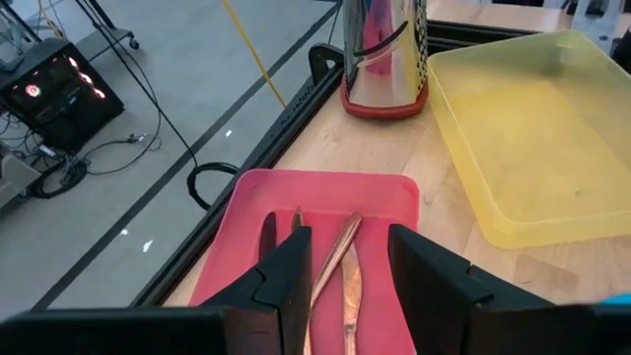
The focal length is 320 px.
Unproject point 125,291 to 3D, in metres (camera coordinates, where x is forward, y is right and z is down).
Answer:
(1.330, -0.810, 0.465)

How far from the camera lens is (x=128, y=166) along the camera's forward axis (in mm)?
1815

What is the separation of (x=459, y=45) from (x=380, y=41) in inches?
8.18

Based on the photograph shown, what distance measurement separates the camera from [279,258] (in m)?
0.079

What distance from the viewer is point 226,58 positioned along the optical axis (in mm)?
2334

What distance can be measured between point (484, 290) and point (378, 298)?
0.859 feet

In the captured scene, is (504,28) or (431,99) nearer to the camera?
(431,99)

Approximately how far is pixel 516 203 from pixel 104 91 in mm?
2448

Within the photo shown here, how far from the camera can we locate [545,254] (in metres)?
0.300

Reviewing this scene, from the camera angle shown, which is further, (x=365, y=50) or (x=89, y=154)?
(x=89, y=154)

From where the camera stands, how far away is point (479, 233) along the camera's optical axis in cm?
32.5

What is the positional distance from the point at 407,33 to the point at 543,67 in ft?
0.710

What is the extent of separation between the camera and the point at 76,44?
2.555m

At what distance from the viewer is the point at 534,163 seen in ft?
1.187

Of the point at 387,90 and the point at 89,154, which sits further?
the point at 89,154

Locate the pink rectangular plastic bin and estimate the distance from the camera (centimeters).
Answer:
(325, 213), 37.1 centimeters

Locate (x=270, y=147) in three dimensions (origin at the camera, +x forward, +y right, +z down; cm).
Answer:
(43.5, -6.5, -4.5)

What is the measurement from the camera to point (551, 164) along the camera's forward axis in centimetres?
35.7
